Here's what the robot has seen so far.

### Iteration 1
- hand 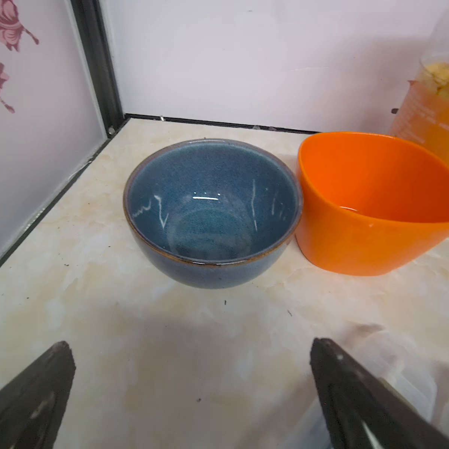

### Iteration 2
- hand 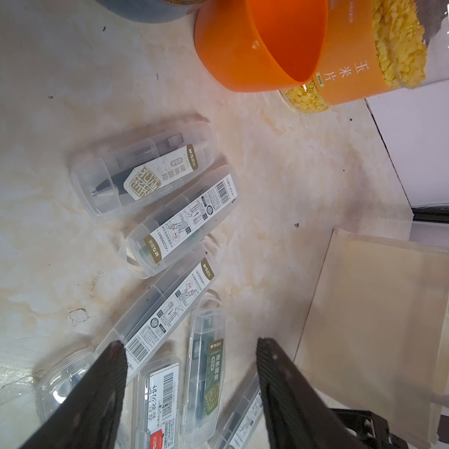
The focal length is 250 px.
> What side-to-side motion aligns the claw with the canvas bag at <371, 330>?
right: 250 mm
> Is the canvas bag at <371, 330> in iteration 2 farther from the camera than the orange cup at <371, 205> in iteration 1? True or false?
true
